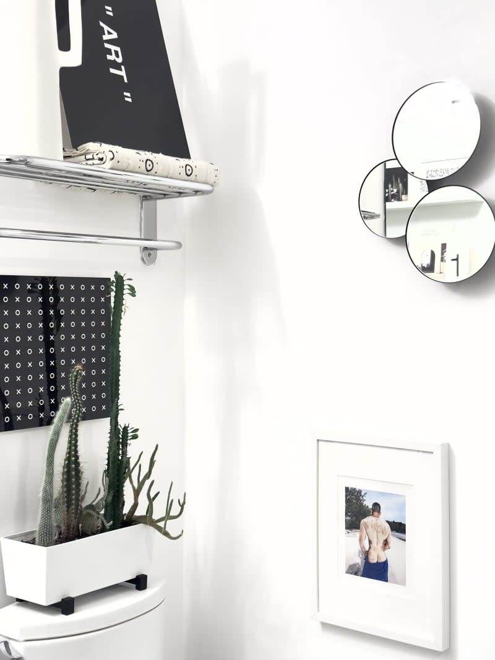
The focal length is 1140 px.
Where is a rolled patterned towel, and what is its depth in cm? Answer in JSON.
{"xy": [142, 163], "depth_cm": 225.4}
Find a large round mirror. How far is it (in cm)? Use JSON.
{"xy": [436, 130], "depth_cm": 221.6}
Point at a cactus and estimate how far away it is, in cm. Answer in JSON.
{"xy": [116, 430], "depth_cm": 227.6}
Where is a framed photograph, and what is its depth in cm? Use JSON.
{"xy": [383, 539], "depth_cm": 232.6}
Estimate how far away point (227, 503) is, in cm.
261.1
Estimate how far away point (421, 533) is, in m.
2.274
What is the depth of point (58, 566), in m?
2.124
